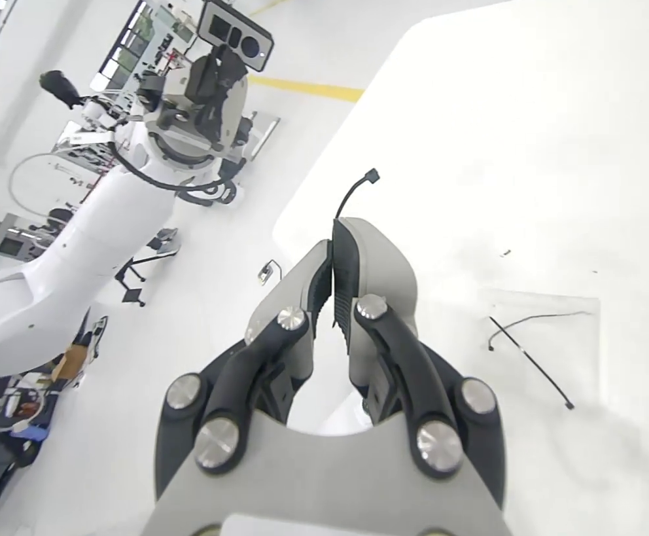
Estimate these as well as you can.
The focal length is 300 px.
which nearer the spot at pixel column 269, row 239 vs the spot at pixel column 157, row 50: spot at pixel column 269, row 239
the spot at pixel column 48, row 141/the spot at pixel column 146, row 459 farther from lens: spot at pixel column 48, row 141
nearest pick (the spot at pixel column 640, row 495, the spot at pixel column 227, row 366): spot at pixel column 227, row 366
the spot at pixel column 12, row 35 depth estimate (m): 4.38
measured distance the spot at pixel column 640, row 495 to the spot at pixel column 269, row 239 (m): 1.93
